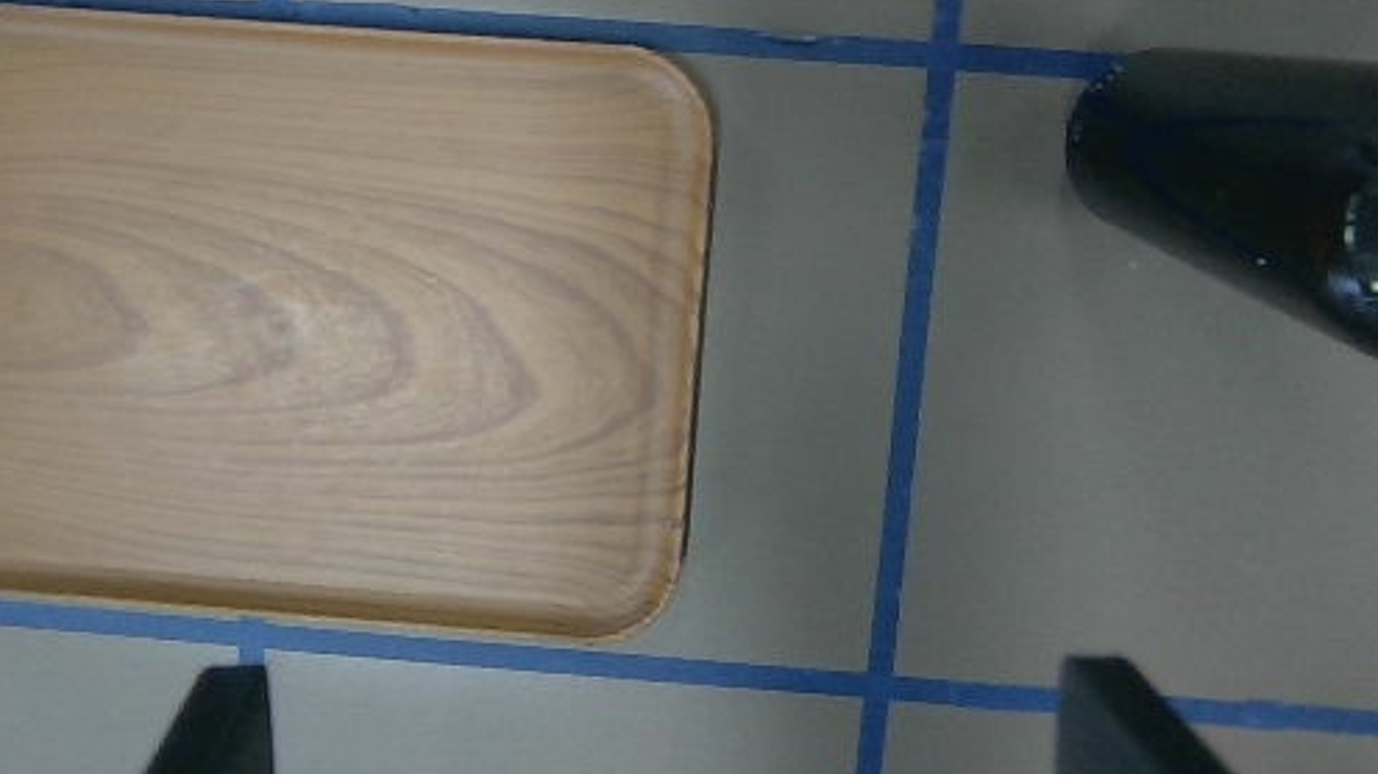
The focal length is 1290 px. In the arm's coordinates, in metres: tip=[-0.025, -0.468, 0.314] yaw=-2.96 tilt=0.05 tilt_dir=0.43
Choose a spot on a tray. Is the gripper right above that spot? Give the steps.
Tray: at (285, 321)
Spot straight below the gripper: (632, 284)
Gap right in the image ≈ -0.130 m
Gap up in the image ≈ -0.015 m
Image right, in the arm's axes = (cos(yaw), sin(yaw)) = (cos(-2.96), sin(-2.96)) = (-0.984, -0.181)
Image up, in the arm's axes = (-sin(yaw), cos(yaw)) = (0.181, -0.984)
Move = gap right × image right + gap up × image up = -0.130 × (-0.984, -0.181) + (-0.015) × (0.181, -0.984) = (0.125, 0.038) m
New position = tip + move = (-0.025, -0.468) + (0.125, 0.038) = (0.100, -0.430) m
Distance to move = √(0.125² + 0.038²) = 0.131 m
Lined up (within 0.02 m)? 0.131 ≥ 0.02, so no
